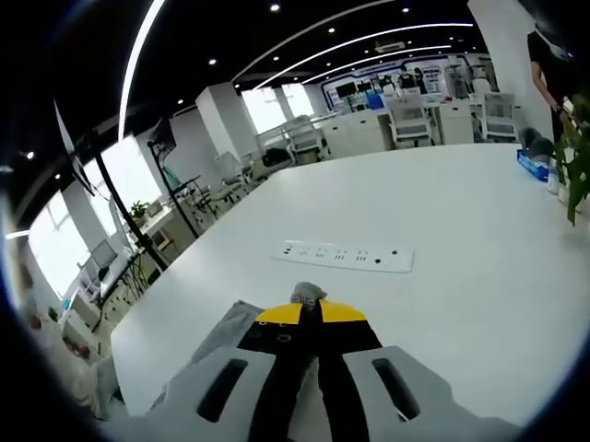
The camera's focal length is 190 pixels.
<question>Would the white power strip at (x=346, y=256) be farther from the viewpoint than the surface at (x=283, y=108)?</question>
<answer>nope</answer>
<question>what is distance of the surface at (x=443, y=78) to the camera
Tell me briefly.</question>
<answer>The depth of the surface at (x=443, y=78) is 192.6 cm.</answer>
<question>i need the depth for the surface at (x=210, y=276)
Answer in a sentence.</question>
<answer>Measured from the camera, the surface at (x=210, y=276) is 45.6 cm away.</answer>
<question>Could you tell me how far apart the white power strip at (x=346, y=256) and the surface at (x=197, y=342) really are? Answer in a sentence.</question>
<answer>The white power strip at (x=346, y=256) and the surface at (x=197, y=342) are 33.9 cm apart.</answer>
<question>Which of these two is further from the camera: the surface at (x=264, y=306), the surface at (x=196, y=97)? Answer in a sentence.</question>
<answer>Of the surface at (x=264, y=306) and the surface at (x=196, y=97), the one farther from the camera is the surface at (x=196, y=97).</answer>
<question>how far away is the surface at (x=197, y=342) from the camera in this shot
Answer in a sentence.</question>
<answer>In camera coordinates, the surface at (x=197, y=342) has a depth of 27.6 cm.</answer>
